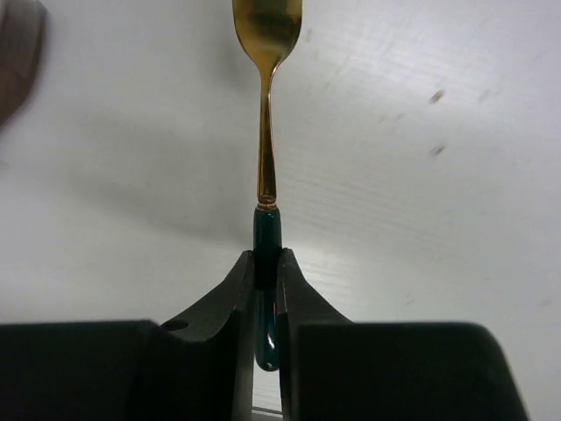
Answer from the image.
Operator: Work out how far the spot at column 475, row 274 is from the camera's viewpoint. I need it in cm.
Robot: About 19.6 cm from the camera.
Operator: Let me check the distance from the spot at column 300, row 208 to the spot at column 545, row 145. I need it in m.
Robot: ~0.130 m
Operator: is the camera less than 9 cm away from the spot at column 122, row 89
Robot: no
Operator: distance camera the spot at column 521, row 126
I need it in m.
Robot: About 0.172 m from the camera.
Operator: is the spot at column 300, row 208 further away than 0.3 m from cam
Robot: no
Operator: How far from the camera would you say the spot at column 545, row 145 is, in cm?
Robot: Looks like 17.5 cm.
